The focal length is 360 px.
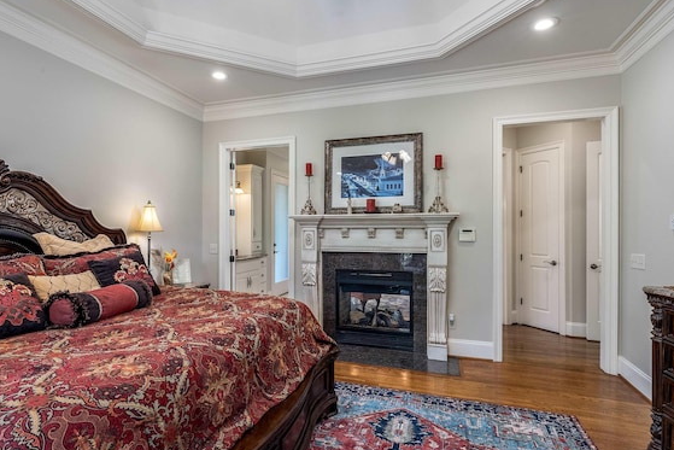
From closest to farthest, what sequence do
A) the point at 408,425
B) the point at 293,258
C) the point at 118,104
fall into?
1. the point at 408,425
2. the point at 118,104
3. the point at 293,258

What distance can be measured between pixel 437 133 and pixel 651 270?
209cm

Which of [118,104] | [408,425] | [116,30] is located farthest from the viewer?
[118,104]

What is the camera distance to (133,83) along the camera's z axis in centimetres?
351

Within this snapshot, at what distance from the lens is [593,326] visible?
4.27m

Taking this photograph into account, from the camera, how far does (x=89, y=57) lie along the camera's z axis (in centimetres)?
306

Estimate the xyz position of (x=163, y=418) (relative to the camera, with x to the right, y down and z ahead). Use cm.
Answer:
(-53, 59, 109)

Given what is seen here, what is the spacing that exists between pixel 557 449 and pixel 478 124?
9.03 feet

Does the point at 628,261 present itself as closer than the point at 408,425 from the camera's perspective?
No

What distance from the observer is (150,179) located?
3.74 metres

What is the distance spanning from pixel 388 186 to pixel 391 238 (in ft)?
1.78

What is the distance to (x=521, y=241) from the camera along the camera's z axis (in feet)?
16.5

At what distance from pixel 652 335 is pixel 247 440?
6.86ft

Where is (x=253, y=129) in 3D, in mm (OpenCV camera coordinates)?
(-1007, -1146, 4354)

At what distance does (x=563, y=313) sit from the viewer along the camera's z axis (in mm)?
4499

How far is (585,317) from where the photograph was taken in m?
4.39

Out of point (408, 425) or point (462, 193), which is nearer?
point (408, 425)

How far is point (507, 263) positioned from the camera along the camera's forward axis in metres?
4.97

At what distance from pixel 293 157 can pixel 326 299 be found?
166cm

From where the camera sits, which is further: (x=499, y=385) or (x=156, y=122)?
(x=156, y=122)

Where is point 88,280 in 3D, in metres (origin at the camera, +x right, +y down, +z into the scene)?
(-1.53, 0.34, 2.17)

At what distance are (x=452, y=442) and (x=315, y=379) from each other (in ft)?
2.92

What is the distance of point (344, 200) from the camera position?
3.95 meters
